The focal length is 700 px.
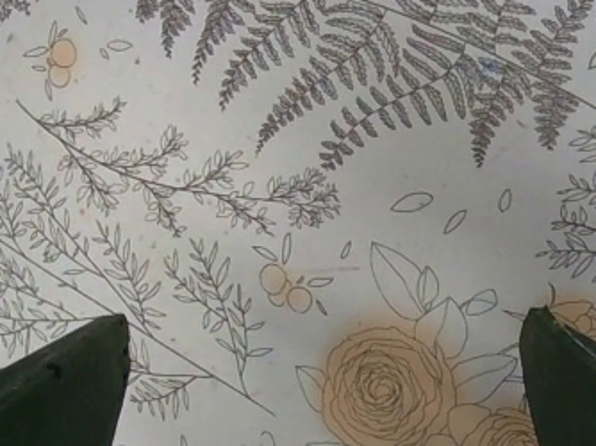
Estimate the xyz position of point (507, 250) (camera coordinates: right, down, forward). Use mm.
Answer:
(59, 8, 194)

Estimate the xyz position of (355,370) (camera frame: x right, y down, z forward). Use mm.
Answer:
(18, 45, 212)

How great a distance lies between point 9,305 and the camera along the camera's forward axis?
0.256m

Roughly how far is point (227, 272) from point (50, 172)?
7.4 centimetres

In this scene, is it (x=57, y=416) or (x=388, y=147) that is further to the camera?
(x=388, y=147)

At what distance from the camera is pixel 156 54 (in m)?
0.229

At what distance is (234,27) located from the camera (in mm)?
219

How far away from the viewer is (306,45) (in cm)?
21.1

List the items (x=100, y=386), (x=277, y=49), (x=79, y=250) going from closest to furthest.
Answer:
(x=100, y=386), (x=277, y=49), (x=79, y=250)

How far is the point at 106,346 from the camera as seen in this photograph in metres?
0.135

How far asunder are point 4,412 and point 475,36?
0.154m

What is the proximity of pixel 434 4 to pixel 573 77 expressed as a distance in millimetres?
44

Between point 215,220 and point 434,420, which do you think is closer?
point 434,420

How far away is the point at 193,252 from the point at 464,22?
109 mm

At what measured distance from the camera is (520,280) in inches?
7.61

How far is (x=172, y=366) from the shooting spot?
0.234 meters

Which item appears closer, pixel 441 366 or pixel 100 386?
pixel 100 386

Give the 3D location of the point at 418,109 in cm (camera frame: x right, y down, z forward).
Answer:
(3.5, -3.2, 20.0)

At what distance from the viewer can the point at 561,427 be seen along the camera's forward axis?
0.121 m

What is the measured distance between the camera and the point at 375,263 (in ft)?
0.681

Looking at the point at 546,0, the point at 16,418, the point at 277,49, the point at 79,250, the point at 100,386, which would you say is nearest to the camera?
the point at 16,418

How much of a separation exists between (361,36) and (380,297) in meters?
0.077
